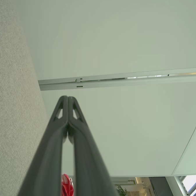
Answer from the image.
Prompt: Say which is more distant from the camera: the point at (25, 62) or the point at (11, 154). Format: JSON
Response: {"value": "point at (25, 62)"}

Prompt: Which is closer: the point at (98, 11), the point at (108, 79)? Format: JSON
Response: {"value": "point at (98, 11)"}

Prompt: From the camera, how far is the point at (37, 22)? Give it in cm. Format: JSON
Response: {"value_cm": 55.6}

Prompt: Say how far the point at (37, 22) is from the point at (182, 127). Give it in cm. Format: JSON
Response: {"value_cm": 102.4}

